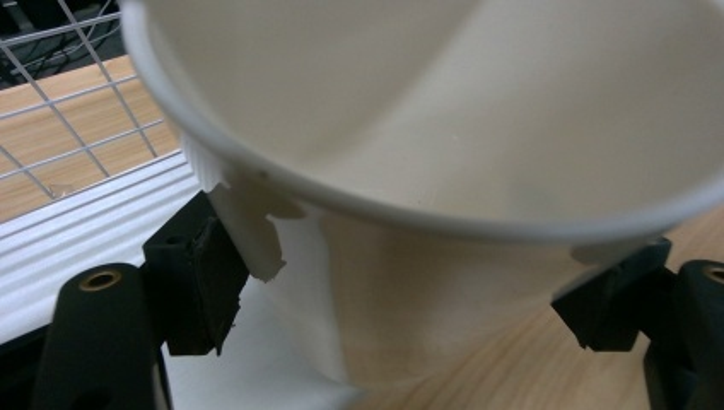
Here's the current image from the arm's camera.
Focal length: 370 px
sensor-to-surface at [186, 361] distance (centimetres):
13.4
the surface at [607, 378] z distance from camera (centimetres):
14.6
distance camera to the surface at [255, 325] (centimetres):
14.3
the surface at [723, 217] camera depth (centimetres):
19.6
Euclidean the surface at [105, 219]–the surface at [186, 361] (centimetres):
8.4
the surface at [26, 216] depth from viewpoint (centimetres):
17.2
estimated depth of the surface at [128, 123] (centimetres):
22.7
